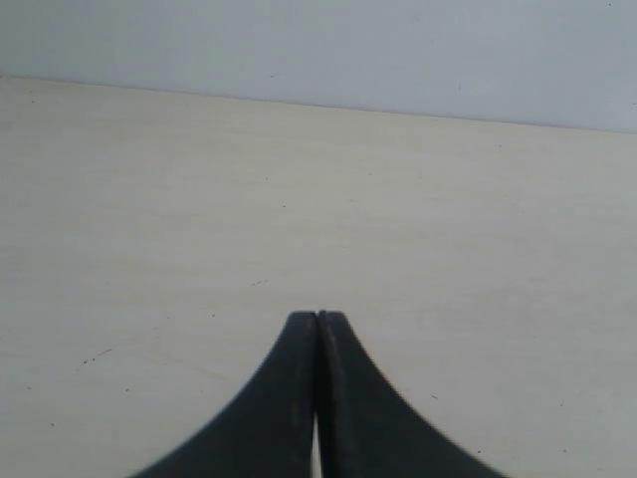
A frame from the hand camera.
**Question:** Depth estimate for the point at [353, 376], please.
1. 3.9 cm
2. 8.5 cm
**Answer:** 2.

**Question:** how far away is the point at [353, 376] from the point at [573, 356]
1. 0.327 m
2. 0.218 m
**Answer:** 1.

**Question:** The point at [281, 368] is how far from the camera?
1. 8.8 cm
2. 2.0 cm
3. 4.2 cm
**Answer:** 1.

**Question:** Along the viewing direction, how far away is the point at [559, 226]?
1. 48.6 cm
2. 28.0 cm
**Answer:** 1.

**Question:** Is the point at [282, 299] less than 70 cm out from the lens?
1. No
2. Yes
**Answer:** 2.

